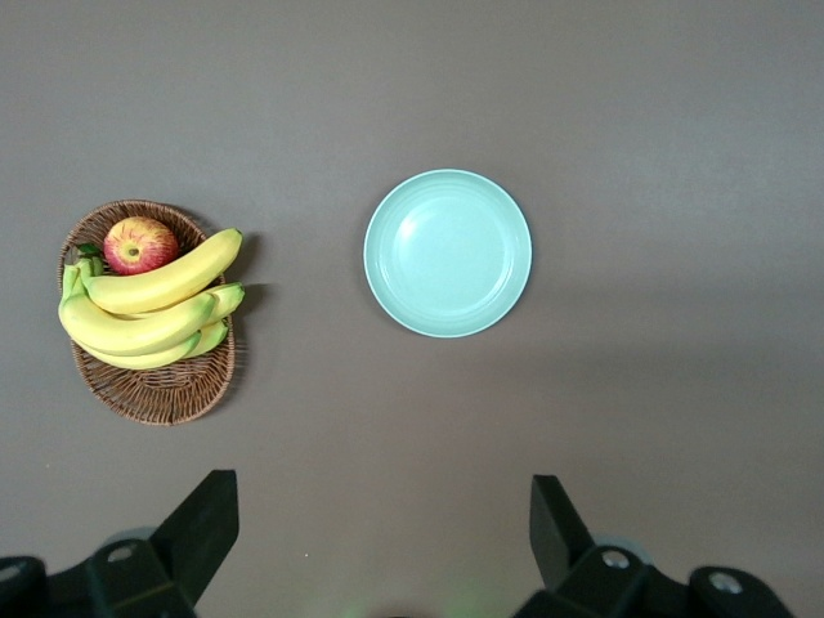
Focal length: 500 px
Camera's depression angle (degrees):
81
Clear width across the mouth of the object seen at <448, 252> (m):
0.186
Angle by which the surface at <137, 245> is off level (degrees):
11
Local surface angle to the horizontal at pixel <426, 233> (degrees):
1
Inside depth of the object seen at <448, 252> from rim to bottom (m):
0.017
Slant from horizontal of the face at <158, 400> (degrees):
31
